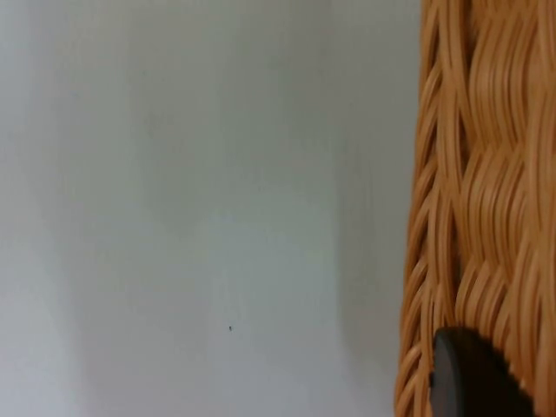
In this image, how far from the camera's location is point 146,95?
0.202 meters

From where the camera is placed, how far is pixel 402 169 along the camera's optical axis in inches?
10.02

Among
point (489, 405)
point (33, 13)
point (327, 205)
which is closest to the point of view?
point (489, 405)

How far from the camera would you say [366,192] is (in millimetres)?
251

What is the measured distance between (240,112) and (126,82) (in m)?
0.046

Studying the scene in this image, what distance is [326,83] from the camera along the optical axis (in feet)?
0.770

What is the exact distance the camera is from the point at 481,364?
0.400 ft

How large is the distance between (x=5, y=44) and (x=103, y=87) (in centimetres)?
3.3

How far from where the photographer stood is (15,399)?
0.644 feet

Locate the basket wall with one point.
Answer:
(478, 200)

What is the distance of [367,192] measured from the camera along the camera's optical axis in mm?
252

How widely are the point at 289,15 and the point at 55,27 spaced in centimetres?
9.2

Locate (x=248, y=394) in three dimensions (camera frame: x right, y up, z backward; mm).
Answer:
(-15, -79, -239)

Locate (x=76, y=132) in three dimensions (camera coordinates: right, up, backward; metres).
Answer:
(-0.074, 0.031, -0.193)

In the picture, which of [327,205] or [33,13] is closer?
[33,13]

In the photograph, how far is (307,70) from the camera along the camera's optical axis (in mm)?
230

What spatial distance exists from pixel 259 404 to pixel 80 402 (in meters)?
0.077

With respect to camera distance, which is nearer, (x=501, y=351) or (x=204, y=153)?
(x=501, y=351)
